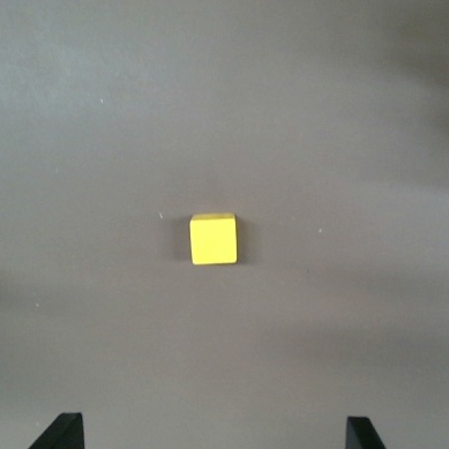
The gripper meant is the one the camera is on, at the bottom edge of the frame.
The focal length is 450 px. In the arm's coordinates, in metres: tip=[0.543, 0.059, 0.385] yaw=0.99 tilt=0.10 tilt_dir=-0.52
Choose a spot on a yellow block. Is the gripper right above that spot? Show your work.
Yellow block: pixel (214, 242)
Where the gripper would land: (233, 254)
Error right in the image ≈ -0.021 m
Error up in the image ≈ 0.014 m
Image right, in the arm's axes = (cos(yaw), sin(yaw)) = (cos(0.99), sin(0.99)) = (0.549, 0.836)
Image up, in the arm's axes = (-sin(yaw), cos(yaw)) = (-0.836, 0.549)
Move = error right × image right + error up × image up = -0.021 × (0.549, 0.836) + 0.014 × (-0.836, 0.549) = (-0.023, -0.010) m
Goal = tip + move = (0.543, 0.059) + (-0.023, -0.010) = (0.520, 0.049) m
Distance to move = √((-0.023)² + (-0.010)²) = 0.025 m
Lined up (within 0.02 m)? 0.025 ≥ 0.02, so no
